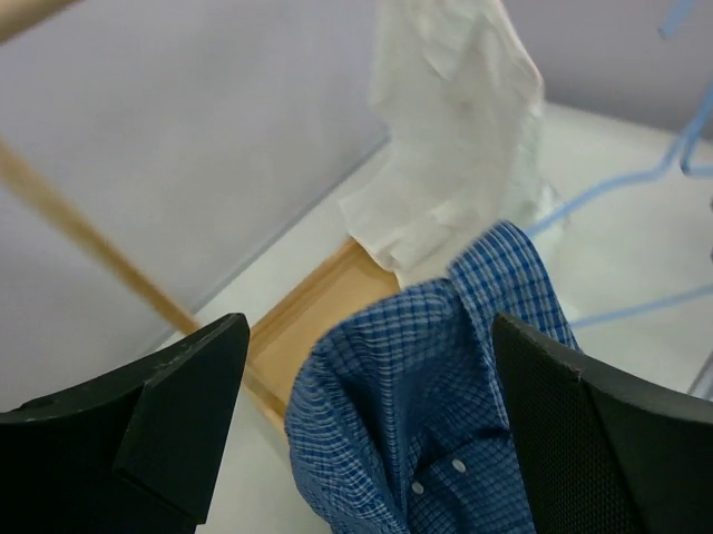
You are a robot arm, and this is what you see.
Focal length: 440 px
Q: How long would a straight line from the point at column 403, row 46 to the point at column 645, row 361 be?
A) 24.9 cm
B) 11.5 cm
C) 54.2 cm
A: C
Q: depth from camera for the point at column 367, row 139
A) 165.3 cm
B) 98.8 cm
A: B
Q: How far apart, point to point, are the point at column 683, row 488 and the point at column 663, row 208?
A) 314.1 cm
B) 198.0 cm
C) 124.8 cm
D) 78.7 cm
A: D
